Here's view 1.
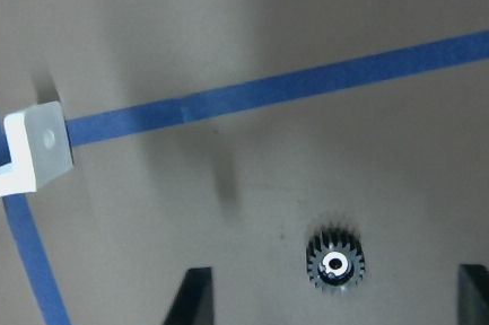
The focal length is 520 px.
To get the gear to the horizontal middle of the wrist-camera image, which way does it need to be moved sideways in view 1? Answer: left
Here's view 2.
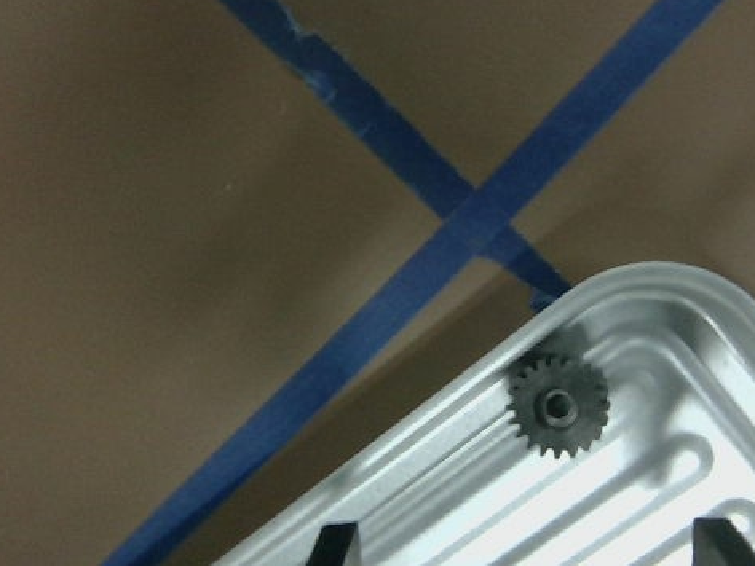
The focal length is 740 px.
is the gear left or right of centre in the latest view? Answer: right
